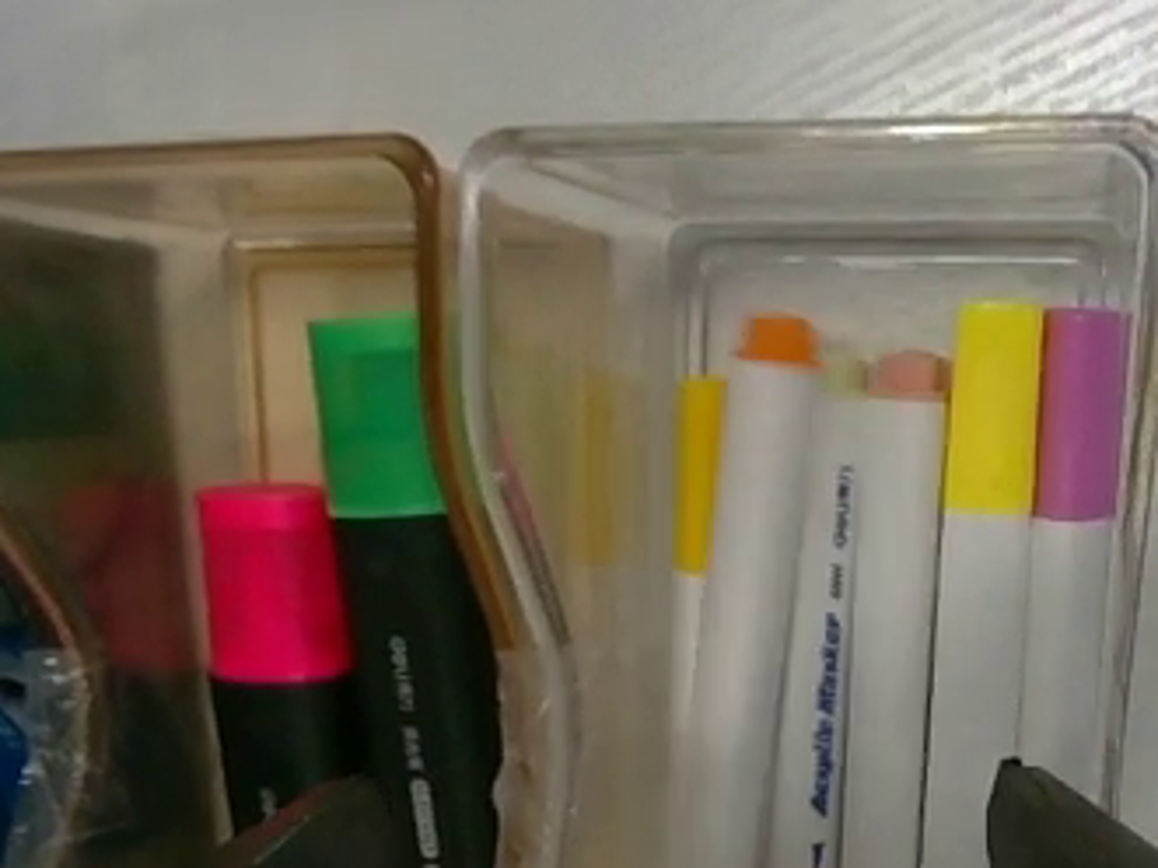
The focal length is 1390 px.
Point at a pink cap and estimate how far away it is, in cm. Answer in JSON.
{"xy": [264, 533], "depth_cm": 22.9}
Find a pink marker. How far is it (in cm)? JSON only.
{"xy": [1089, 341], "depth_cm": 19.5}
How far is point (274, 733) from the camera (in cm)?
23.6
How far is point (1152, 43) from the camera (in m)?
0.197
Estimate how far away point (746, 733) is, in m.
0.222
